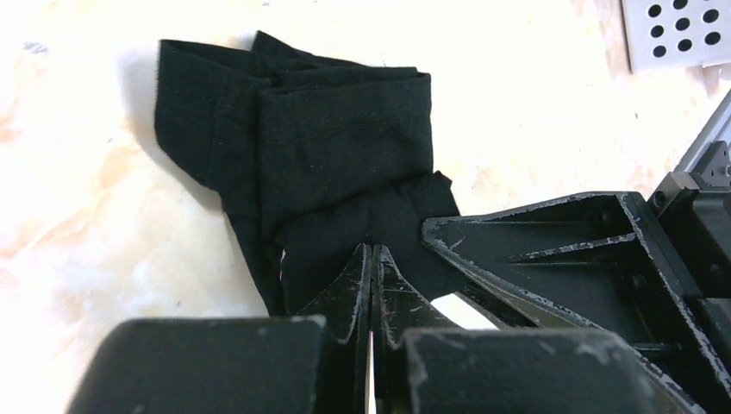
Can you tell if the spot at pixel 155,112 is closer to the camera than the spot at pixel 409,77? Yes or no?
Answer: yes
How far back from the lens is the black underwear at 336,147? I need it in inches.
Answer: 5.8 in
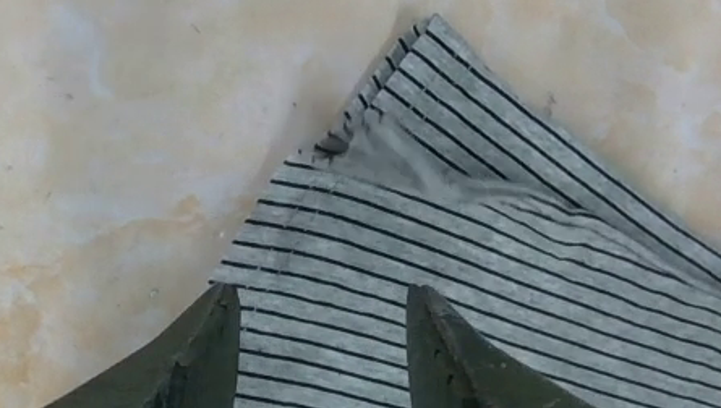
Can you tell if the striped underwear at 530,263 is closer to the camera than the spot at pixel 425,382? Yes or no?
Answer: no
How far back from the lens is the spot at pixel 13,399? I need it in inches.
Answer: 7.2 in
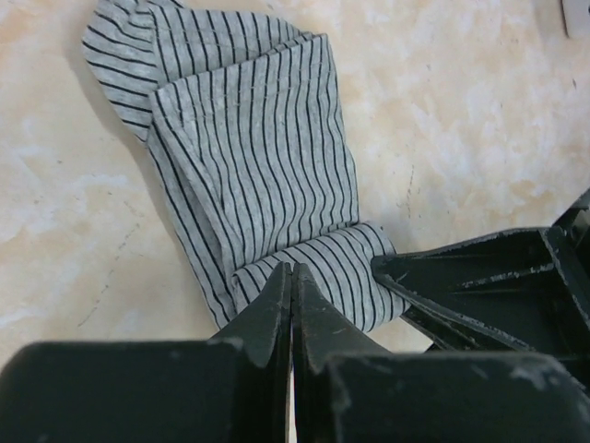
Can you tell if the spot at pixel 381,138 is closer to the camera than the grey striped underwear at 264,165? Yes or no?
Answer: no
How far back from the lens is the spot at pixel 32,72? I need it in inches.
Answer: 6.1 in
